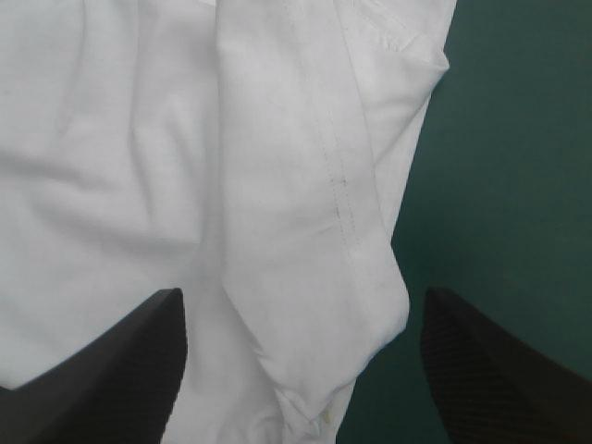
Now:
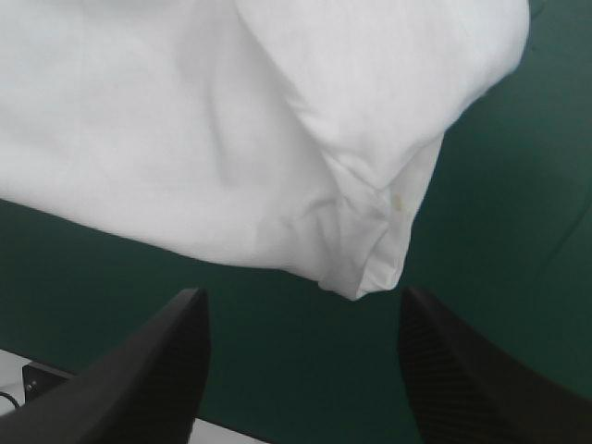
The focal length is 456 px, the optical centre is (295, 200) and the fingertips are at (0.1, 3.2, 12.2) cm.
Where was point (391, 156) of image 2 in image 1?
[320, 395]
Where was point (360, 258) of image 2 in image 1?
out of view
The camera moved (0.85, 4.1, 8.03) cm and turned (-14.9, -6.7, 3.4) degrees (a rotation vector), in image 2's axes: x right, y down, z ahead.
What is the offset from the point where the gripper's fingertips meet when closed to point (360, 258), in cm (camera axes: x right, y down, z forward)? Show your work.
In image 1: out of view, so can't triangulate
Estimated depth ≈ 15.9 cm
Right of the camera = (x - centre x) * depth / focal length = (360 - 295) * 15.9 / 456 = 2.3 cm
Down from the camera = (y - centre y) * depth / focal length = (258 - 200) * 15.9 / 456 = 2.0 cm
From the fingertips = (right, down, depth) - fingertips = (2.3, 2.0, 15.9) - (0.1, 3.2, 12.2) = (2.2, -1.2, 3.7) cm
Would closing now pinch that exact spot? no
